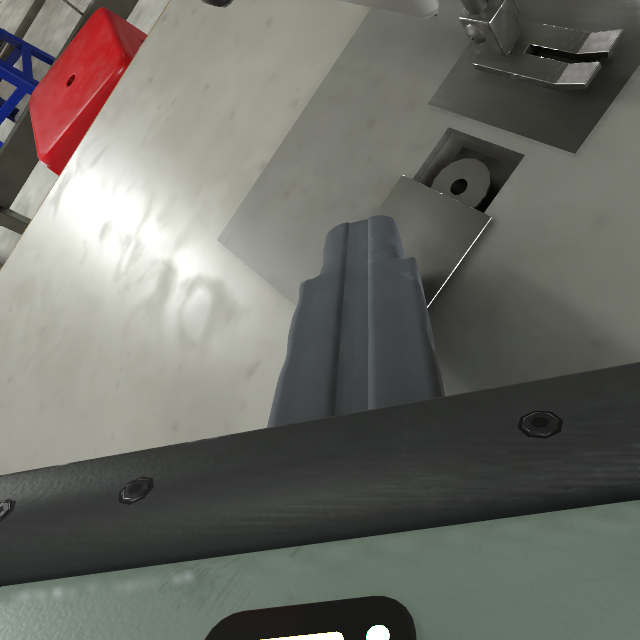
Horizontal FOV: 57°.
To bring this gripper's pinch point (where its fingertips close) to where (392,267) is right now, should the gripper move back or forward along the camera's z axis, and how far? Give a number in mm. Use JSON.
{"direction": "back", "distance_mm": 44}

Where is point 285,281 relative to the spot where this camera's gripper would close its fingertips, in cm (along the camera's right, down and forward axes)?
(-2.8, 0.6, 3.7)

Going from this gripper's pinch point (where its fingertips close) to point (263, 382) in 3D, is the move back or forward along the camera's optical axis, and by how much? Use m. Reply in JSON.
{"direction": "forward", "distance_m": 0.029}

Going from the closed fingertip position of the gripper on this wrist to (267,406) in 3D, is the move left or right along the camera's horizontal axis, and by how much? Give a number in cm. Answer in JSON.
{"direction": "left", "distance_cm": 3.4}

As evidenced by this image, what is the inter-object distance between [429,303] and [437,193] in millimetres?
38

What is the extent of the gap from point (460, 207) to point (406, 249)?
2.1 cm

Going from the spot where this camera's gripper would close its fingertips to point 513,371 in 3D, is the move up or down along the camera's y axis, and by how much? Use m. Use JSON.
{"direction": "down", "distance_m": 0.034}

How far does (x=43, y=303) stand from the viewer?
333 millimetres

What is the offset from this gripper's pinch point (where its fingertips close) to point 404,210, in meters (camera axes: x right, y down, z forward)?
(0.013, -0.016, 0.012)

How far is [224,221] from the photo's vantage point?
0.846 ft

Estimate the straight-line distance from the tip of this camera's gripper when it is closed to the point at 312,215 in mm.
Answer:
48

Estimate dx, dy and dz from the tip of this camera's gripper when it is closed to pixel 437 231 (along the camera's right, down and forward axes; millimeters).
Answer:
(22, -8, 2)

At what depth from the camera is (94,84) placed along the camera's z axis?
1114 millimetres

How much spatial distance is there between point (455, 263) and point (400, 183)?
4.0 cm

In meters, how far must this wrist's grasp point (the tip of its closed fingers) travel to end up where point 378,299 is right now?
0.06

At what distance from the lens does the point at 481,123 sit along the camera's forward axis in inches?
7.52

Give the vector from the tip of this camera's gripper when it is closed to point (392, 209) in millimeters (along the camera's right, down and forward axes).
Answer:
(10, -17, 15)

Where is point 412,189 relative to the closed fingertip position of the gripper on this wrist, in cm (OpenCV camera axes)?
(1.6, -2.4, 1.3)

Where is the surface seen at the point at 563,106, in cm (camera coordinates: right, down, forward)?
(7.2, -6.3, 17.5)

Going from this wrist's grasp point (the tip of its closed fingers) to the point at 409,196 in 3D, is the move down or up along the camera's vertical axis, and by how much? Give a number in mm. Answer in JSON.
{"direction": "up", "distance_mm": 21}
